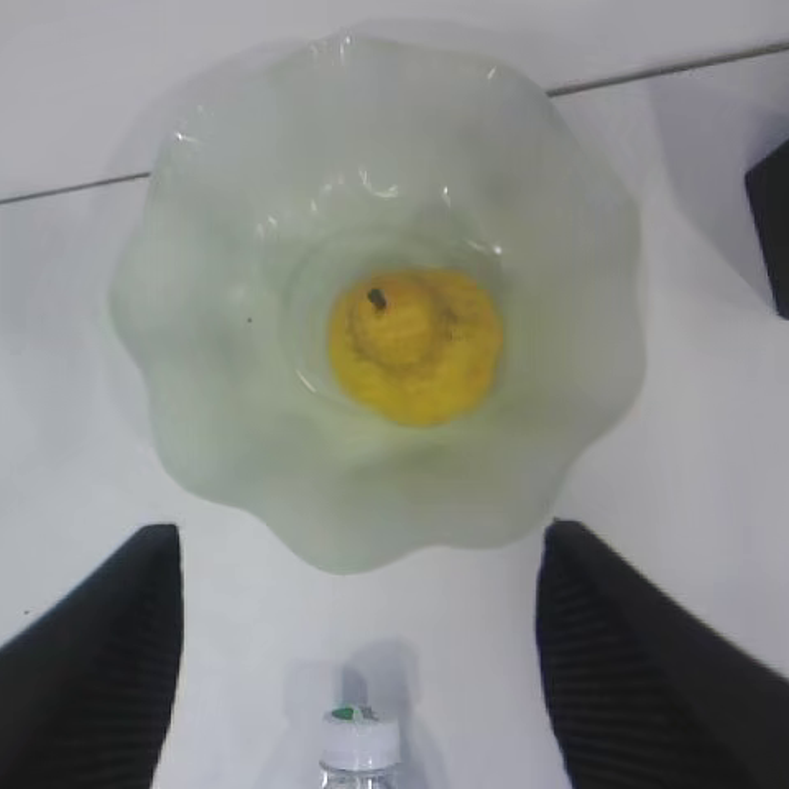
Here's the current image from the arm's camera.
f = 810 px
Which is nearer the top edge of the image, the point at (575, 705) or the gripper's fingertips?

the gripper's fingertips

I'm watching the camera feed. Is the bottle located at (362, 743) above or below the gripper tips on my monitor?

below

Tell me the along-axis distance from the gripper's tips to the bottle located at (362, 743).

14.6 centimetres

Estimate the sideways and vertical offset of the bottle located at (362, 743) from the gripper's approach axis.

right 0.4 centimetres, down 18.1 centimetres

